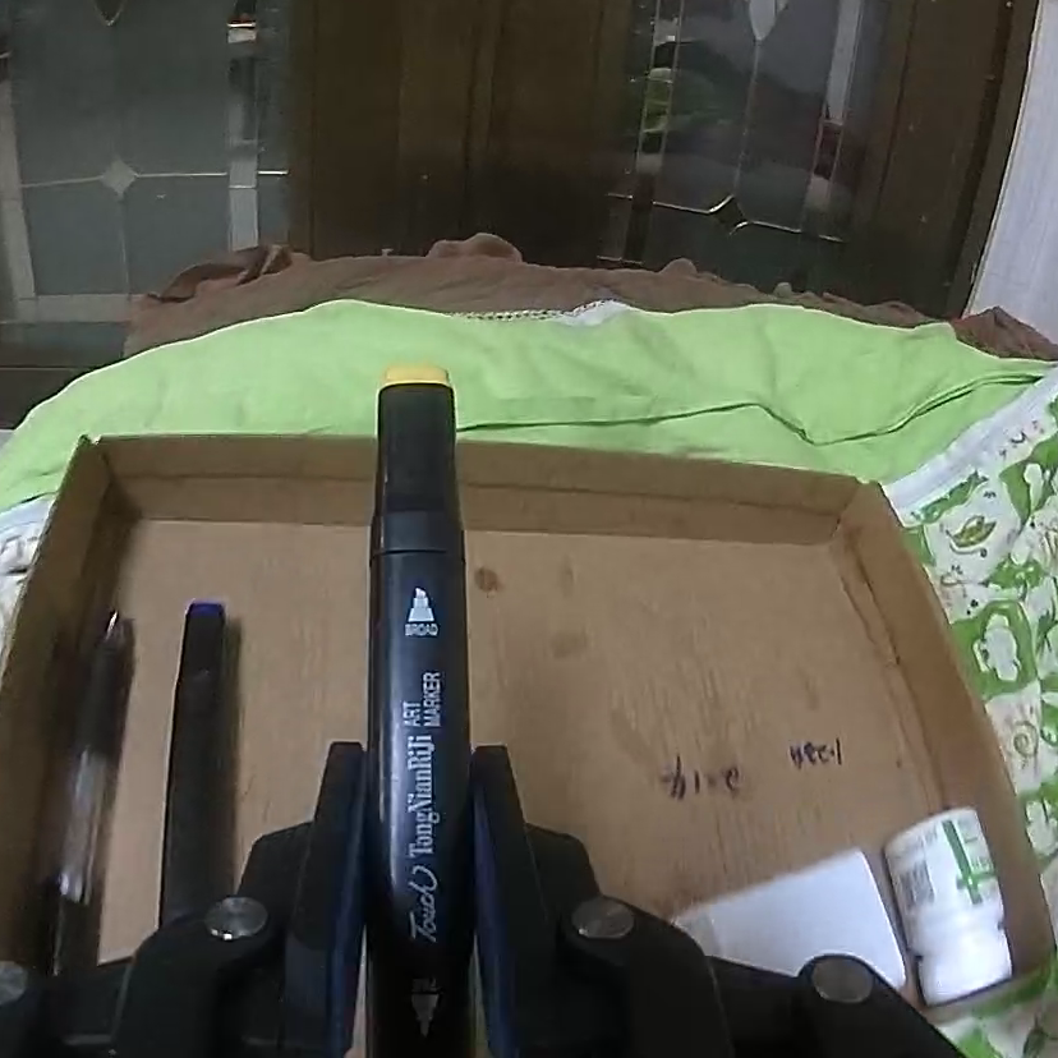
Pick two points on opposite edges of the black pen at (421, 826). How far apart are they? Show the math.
True size ≈ 1.3 cm
Endpoints: (373, 826), (469, 826)
Size in the image = 469 − 373 = 96 px
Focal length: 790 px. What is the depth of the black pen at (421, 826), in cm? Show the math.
Depth = focal length × true size / size in the image = 790 × 1.3 / 96 = 10.7 cm
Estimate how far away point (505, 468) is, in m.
0.275
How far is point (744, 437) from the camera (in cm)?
30.5
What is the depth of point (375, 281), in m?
0.527
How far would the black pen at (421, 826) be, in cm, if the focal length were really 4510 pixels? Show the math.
Depth = focal length × true size / size in the image = 4510 × 1.3 / 96 = 61.1 cm
